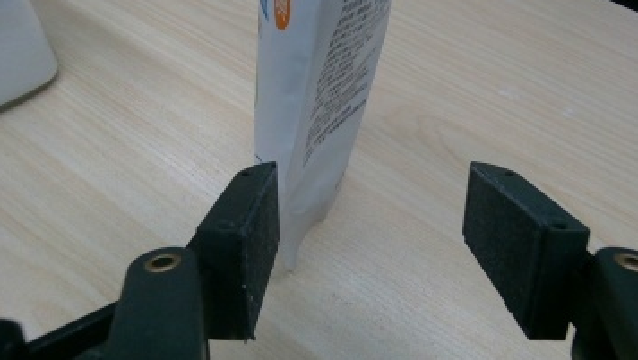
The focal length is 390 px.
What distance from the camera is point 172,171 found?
189 mm

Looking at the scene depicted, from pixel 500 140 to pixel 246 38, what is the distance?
177mm

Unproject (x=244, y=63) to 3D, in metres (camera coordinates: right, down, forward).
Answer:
(-0.046, -0.073, 0.244)

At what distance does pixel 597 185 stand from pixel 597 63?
0.15 m

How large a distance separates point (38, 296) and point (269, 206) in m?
0.12

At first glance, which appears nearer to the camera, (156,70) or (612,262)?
(612,262)

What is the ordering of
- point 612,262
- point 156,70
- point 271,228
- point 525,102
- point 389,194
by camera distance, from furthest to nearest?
point 525,102 > point 156,70 > point 389,194 > point 271,228 > point 612,262

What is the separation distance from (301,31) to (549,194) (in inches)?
7.39

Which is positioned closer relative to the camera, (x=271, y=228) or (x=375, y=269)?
(x=271, y=228)

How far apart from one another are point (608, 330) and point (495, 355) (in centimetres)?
11.4

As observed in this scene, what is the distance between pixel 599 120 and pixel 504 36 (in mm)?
105

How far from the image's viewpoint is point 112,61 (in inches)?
9.00

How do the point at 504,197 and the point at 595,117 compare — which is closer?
the point at 504,197

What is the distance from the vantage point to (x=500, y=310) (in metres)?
0.17

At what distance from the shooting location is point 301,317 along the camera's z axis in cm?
15.5

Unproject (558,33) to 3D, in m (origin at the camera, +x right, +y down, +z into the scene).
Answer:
(0.218, -0.134, 0.337)

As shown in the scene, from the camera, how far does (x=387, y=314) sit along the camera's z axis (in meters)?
0.16

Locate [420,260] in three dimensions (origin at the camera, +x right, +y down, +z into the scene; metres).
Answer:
(0.046, 0.037, 0.177)

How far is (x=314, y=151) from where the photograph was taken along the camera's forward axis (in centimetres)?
13.4

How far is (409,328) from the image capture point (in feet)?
0.52

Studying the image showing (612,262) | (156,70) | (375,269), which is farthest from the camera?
(156,70)

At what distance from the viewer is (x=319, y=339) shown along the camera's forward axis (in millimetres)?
151

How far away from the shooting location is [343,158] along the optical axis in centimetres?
16.7
